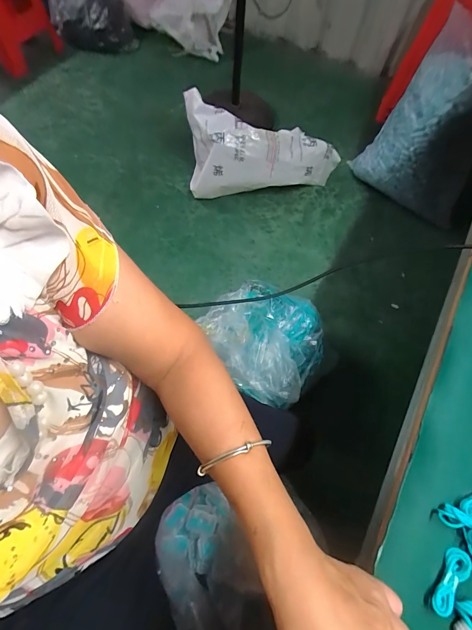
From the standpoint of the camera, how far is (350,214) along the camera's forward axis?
1473 millimetres

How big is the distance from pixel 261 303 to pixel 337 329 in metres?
0.45

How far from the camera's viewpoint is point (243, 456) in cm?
25.5

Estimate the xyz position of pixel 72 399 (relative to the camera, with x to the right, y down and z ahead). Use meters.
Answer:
(-0.120, 0.062, 0.226)

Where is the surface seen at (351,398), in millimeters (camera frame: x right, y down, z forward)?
(460, 333, 1224)

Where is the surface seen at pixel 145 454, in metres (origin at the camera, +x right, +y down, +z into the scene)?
(-0.104, 0.160, 0.353)

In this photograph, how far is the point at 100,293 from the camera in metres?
0.21

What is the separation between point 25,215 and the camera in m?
0.15

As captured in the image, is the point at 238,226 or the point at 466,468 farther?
the point at 238,226

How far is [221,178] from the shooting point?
1.42 m

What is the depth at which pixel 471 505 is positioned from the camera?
27.4 centimetres

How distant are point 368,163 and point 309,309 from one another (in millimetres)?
881

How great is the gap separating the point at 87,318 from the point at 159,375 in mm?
97

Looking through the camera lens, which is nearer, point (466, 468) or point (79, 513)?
point (79, 513)

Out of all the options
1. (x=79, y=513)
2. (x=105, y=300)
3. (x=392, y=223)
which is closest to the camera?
(x=105, y=300)

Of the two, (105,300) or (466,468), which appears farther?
(466,468)

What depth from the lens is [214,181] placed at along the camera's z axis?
1461 mm

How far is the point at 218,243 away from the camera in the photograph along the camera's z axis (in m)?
1.41

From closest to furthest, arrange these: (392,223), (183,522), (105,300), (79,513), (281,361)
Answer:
(105,300), (79,513), (183,522), (281,361), (392,223)

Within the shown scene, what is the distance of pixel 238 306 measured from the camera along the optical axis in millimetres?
922

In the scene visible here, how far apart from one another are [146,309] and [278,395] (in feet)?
2.05

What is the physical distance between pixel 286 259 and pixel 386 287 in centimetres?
42.1
